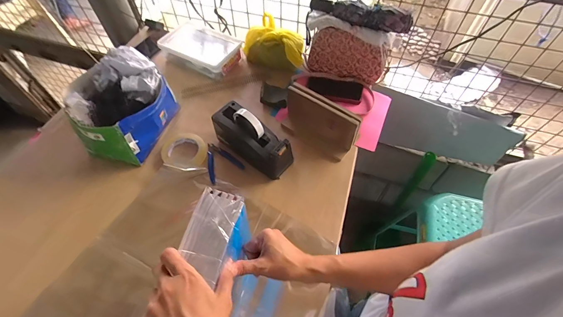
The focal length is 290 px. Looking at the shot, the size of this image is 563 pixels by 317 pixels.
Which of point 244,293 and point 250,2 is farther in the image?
point 250,2

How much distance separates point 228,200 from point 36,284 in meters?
0.53

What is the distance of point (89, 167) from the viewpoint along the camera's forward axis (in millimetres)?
752

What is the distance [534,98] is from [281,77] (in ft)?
2.72

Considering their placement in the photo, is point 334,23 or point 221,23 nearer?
point 334,23

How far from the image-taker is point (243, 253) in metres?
0.44

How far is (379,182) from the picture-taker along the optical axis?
1.42 meters

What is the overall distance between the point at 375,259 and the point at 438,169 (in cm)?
101.0

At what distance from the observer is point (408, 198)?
1.47 meters

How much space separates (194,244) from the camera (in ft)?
1.16

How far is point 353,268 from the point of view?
1.343 ft

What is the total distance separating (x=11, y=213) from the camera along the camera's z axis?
0.68m

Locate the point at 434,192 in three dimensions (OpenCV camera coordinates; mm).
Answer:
(726, 161, 1369)

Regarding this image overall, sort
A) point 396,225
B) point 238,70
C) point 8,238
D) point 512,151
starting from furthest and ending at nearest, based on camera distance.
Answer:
1. point 396,225
2. point 512,151
3. point 238,70
4. point 8,238

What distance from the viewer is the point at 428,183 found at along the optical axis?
1.34m

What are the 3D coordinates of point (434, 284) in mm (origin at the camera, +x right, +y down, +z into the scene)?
(127, 104, 239)

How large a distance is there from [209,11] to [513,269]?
3.553 ft

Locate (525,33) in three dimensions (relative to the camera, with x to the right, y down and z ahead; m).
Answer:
(0.662, -0.338, 0.783)

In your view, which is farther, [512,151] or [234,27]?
[512,151]

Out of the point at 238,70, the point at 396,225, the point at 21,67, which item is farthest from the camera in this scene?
the point at 21,67

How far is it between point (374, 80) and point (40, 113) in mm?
2418

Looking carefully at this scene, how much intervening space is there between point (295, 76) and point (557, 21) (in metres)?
0.69

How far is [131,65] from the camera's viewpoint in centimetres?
68.9
